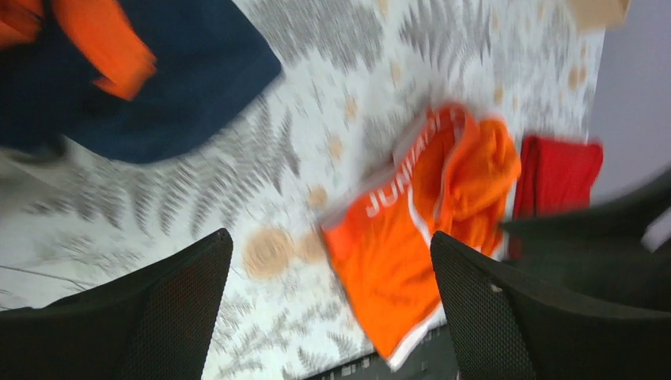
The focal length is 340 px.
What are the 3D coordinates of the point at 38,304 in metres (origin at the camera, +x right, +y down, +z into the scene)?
(-0.155, 0.057, 0.174)

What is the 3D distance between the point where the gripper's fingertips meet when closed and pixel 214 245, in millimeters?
49

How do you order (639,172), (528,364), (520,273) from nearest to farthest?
(528,364) < (520,273) < (639,172)

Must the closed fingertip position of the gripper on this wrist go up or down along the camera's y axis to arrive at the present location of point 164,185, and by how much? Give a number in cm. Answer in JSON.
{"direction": "up", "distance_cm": 2.4}

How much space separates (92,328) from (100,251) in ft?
0.491

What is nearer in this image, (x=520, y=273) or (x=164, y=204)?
(x=520, y=273)

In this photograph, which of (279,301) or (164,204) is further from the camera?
(279,301)

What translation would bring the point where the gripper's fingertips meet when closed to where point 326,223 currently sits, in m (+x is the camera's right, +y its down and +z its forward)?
(-0.007, 0.005, 0.126)

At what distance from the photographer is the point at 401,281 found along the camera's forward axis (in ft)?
1.098

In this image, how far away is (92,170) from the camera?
0.180 m

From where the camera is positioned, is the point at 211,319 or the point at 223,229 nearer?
the point at 211,319

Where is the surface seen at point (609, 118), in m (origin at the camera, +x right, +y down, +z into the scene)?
(0.521, -0.144, 0.643)

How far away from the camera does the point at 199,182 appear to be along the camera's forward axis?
215 millimetres

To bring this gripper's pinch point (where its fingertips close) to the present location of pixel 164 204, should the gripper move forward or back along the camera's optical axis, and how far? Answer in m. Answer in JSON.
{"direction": "forward", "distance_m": 0.054}

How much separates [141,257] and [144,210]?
2.8 centimetres

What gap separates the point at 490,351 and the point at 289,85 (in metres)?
0.207

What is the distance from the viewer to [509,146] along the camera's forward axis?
0.347 meters

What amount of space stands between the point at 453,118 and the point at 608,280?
190 mm

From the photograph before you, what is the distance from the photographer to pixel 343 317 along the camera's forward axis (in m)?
0.307

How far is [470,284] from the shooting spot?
0.350 feet

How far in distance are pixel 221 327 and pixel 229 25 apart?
194mm

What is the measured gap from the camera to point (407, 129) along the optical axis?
0.325m

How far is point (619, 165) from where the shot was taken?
63.6 cm

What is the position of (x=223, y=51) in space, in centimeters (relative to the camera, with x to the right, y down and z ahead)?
(-6.4, -8.0, 19.0)

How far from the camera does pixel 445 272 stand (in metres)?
0.129

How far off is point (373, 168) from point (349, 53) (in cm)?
9.8

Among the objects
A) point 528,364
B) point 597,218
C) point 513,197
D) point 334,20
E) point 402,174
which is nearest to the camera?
point 528,364
